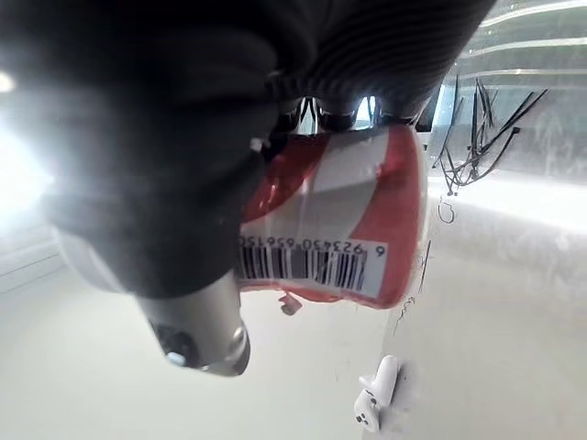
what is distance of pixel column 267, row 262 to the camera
8.9 centimeters
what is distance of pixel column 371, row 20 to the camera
5.5 centimeters
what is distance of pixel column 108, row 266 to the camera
6.1 centimeters
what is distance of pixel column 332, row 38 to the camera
5.8 centimeters
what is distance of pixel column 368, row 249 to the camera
8.4 centimeters
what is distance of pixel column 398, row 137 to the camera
8.5 centimeters
